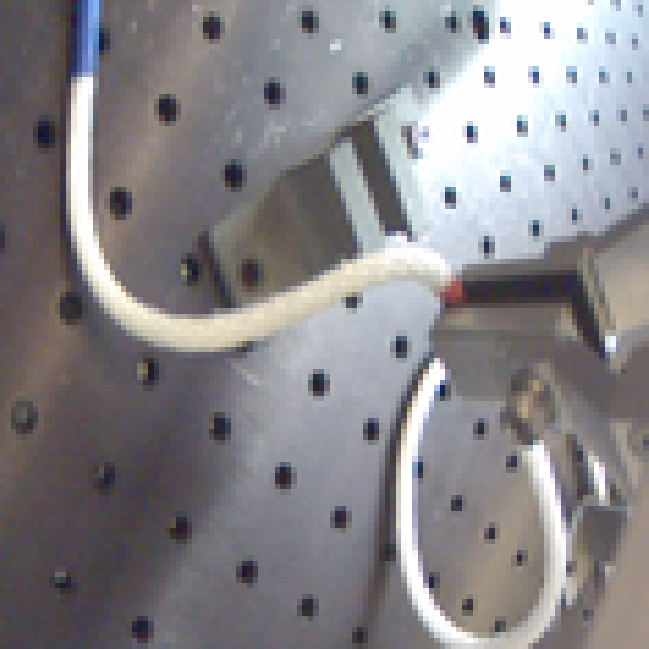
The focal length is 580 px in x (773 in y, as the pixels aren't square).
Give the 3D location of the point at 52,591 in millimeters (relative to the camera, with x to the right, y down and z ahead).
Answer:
(-71, 52, 133)

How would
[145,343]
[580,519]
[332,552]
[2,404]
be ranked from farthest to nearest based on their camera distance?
1. [580,519]
2. [332,552]
3. [145,343]
4. [2,404]

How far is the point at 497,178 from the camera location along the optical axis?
22.5 centimetres

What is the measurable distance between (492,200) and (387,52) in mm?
64

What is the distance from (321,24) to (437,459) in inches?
4.76

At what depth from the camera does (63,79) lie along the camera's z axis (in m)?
0.14

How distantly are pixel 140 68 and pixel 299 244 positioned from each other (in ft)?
0.20

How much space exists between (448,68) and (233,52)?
0.294 ft

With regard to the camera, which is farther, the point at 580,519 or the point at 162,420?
the point at 580,519

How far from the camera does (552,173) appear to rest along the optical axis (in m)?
0.25

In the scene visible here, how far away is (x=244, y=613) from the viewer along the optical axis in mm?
164

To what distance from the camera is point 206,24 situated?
0.535ft

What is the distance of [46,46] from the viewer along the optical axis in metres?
0.13

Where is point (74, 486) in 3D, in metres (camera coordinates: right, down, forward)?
(-0.064, 0.031, 0.137)

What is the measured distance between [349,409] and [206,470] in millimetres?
50

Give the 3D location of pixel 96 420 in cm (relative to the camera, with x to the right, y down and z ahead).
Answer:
(-5.9, 1.9, 14.1)

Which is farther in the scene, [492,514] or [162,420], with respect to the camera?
[492,514]

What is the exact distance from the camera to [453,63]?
0.695ft

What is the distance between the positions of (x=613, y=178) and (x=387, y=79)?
160mm

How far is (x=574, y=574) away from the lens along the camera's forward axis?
10.03 inches

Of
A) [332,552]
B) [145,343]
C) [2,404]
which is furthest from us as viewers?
[332,552]

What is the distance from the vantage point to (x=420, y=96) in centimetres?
20.2
